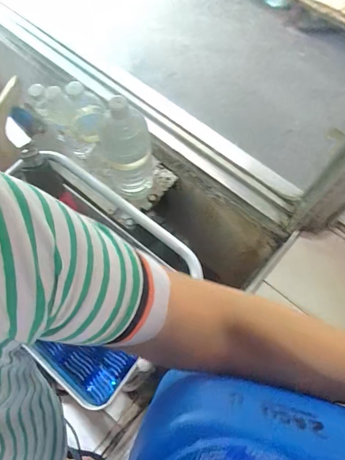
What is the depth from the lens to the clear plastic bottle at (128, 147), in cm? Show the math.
Edges: (115, 96), (136, 200)
Actual size across the line of sight ≈ 20.3 cm
Size in the image = √((136 − 115)² + (200 − 96)²) = 106 px
Focal length ≈ 340 px
Distance from the camera = focal length × actual size ÷ size in the image = 340 × 20.3 ÷ 106 = 65.1 cm
